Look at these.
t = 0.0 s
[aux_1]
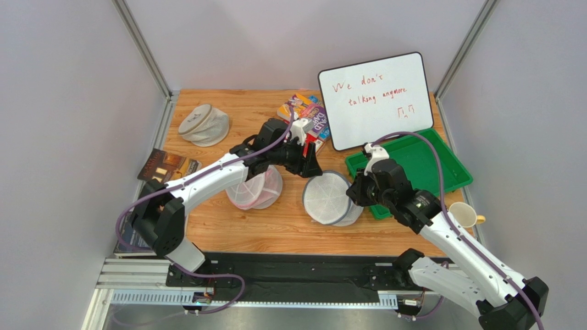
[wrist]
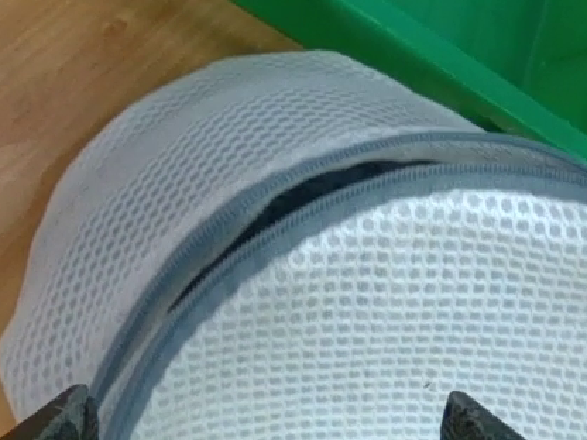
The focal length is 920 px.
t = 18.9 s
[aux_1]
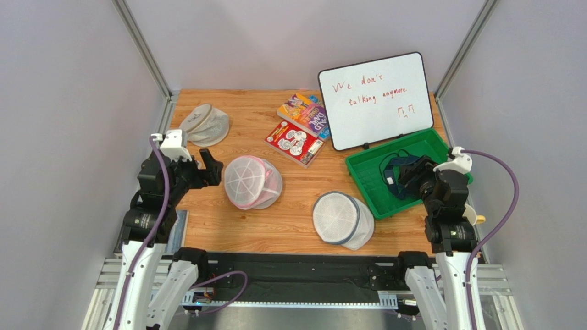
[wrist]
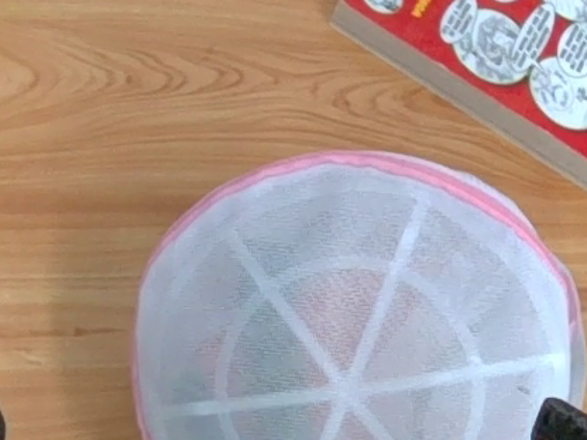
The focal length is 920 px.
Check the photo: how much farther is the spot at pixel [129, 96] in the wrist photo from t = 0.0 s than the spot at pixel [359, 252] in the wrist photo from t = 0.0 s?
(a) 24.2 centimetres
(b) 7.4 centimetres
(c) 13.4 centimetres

c

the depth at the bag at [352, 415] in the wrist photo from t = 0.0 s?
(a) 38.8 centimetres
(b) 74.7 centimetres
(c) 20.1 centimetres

c

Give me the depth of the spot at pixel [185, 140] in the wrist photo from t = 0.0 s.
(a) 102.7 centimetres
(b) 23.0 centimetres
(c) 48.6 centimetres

b

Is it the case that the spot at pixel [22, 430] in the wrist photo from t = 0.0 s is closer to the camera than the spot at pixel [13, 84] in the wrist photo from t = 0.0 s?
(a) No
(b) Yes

b

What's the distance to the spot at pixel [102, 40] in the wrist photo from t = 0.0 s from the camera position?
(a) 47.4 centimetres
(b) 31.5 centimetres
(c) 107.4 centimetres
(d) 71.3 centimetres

b

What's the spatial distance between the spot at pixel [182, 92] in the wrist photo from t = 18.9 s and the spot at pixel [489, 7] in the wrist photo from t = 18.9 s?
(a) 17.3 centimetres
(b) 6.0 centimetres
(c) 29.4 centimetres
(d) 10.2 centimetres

a

